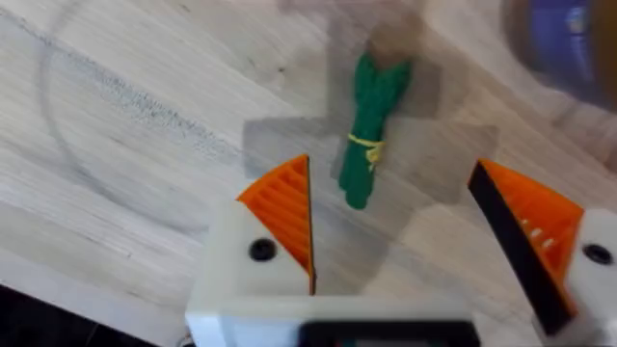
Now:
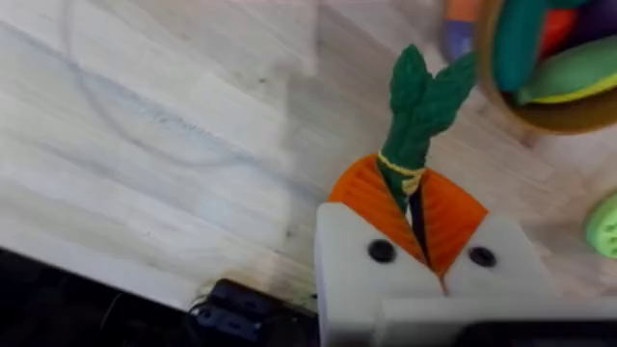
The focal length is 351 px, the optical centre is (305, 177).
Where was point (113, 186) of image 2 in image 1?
[87, 195]
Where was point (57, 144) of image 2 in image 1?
[19, 138]
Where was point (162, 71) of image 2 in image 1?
[155, 52]
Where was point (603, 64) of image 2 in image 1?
out of view
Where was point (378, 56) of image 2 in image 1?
[432, 44]
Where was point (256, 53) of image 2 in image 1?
[276, 33]
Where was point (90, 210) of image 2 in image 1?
[57, 223]
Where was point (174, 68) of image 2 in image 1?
[171, 49]
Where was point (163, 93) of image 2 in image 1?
[155, 80]
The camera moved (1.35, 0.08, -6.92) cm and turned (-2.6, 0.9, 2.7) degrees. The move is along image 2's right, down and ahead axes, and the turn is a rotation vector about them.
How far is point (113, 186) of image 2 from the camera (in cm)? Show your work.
In image 1: (87, 195)
Lens distortion: small
With the camera's turn undone = (87, 195) rotated by (2.6, -0.9, -2.7) degrees = (80, 190)
Parallax in x = 80 - 113 = -33 px
Pixels from centre = 80 - 305 = -225 px
Depth = (focal length * move right - pixels from centre * move ahead) / parallax = (351 * 1.35 - (-225) * (-6.92)) / (-33) = (473.85 - 1557) / (-33) = -1083.15 / (-33) = 32.8 cm
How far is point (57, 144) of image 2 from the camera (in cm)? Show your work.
In image 1: (19, 138)
Lens distortion: small
With the camera's turn undone = (19, 138) rotated by (2.6, -0.9, -2.7) degrees = (6, 135)
Parallax in x = 6 - 57 = -51 px
Pixels from centre = 6 - 305 = -299 px
Depth = (focal length * move right - pixels from centre * move ahead) / parallax = (351 * 1.35 - (-299) * (-6.92)) / (-51) = (473.85 - 2069.08) / (-51) = -1595.23 / (-51) = 31.3 cm
